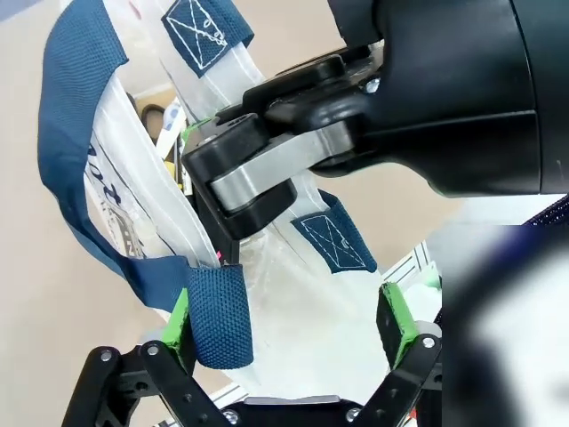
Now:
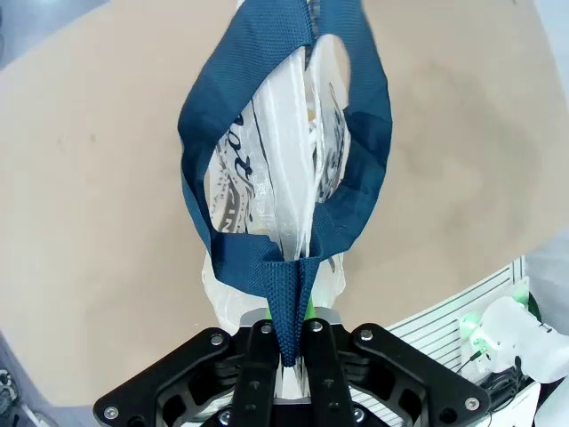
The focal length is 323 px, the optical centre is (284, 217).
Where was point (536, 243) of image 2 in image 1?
[435, 224]
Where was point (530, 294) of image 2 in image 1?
[440, 277]
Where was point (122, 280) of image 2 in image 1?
[17, 343]
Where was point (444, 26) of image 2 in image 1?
[311, 28]
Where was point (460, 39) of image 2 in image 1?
[329, 39]
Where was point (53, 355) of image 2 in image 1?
out of view
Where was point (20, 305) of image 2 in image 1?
out of view
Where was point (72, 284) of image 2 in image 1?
out of view
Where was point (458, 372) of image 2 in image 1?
hidden
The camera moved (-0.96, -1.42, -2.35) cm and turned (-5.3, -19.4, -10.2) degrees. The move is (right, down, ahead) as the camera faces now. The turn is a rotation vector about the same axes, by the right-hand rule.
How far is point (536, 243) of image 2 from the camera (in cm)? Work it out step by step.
Match in image 1: (435, 224)
Lens distortion: too large to triangulate
Depth ≈ 47.3 cm
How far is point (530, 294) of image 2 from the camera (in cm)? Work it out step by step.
Match in image 1: (440, 277)
Lens distortion: too large to triangulate
Depth ≈ 67.7 cm
